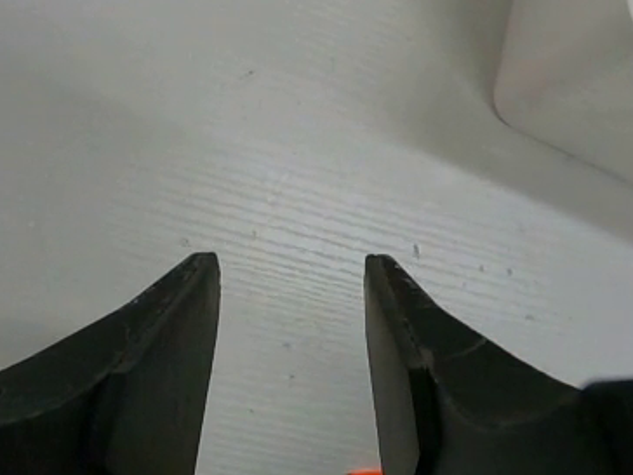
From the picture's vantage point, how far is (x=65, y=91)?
0.23 metres

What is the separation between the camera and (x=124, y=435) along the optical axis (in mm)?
81

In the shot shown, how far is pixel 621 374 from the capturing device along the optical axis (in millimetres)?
292

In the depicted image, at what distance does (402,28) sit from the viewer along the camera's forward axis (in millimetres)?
280

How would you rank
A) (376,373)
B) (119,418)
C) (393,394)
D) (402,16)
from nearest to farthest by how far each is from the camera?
1. (119,418)
2. (393,394)
3. (376,373)
4. (402,16)

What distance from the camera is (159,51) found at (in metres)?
0.24

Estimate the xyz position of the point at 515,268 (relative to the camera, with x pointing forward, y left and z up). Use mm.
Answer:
(281, -82, -13)

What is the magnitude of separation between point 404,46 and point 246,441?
166mm

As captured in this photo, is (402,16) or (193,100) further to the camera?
(402,16)

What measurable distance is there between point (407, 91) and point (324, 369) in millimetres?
116

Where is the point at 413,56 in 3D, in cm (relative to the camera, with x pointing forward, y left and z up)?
(28.0, -4.0, 7.6)

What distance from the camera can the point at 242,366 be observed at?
0.777 feet

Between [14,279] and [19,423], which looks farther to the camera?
[14,279]

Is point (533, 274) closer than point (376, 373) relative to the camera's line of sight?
No

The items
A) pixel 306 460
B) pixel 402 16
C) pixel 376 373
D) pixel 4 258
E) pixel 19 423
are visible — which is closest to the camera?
pixel 19 423

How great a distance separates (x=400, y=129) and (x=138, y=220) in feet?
0.36

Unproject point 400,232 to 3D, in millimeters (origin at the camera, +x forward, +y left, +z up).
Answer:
(266, -33, 2)

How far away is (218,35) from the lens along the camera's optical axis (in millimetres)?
251

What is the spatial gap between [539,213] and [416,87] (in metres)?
0.08

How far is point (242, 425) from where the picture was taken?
23.4cm

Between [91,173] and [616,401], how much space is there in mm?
216

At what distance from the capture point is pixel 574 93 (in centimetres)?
24.3

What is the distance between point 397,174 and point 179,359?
0.17m
